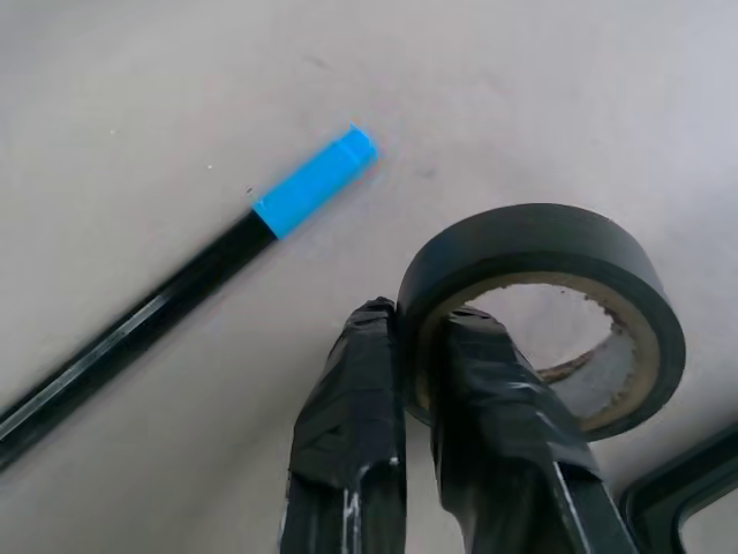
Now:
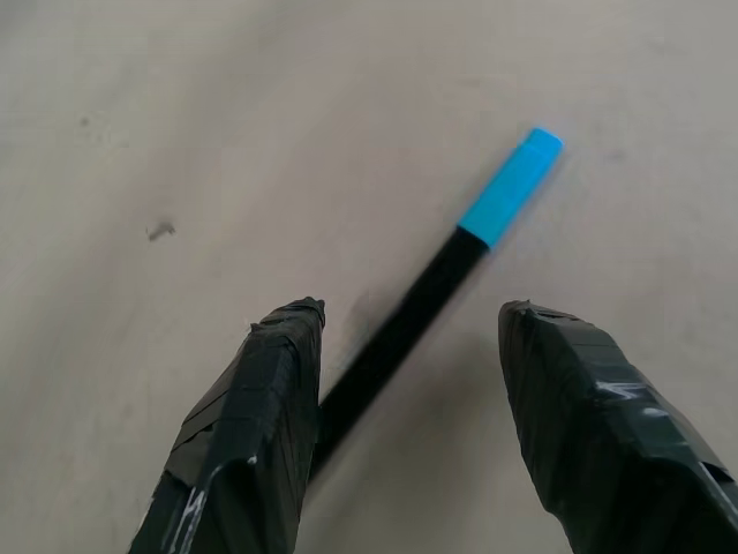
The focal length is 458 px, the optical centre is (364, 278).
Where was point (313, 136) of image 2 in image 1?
[132, 76]
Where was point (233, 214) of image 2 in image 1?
[21, 141]
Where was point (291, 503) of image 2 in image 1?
on the gripper
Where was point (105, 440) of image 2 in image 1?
out of view
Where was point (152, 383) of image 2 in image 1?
out of view
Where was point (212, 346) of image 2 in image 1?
out of view
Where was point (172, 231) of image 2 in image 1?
out of view
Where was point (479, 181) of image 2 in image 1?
[289, 167]
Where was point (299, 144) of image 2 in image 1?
[114, 81]
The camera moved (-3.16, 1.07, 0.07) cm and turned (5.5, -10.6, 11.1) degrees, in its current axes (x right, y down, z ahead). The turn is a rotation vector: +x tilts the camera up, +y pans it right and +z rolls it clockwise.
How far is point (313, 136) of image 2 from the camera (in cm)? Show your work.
In image 1: (132, 76)
Lens distortion: small
Without the rotation = (132, 76) rotated by (-5.5, 10.6, -11.1) degrees = (209, 174)
Shift in x = 209 − 313 = -104 px
Pixels from centre = 209 − 364 = -155 px
Depth = (focal length × move right − pixels from centre × move ahead) ÷ shift = (458 × (-3.16) − (-155) × 0.07) ÷ (-104) = (-1447.28 − (-10.85)) ÷ (-104) = -1436.43 ÷ (-104) = 13.8 cm
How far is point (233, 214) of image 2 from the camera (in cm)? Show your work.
In image 1: (21, 141)
Lens distortion: small
Without the rotation = (21, 141) rotated by (-5.5, 10.6, -11.1) degrees = (129, 252)
Shift in x = 129 − 233 = -104 px
Pixels from centre = 129 − 364 = -235 px
Depth = (focal length × move right − pixels from centre × move ahead) ÷ shift = (458 × (-3.16) − (-235) × 0.07) ÷ (-104) = (-1447.28 − (-16.45)) ÷ (-104) = -1430.83 ÷ (-104) = 13.8 cm
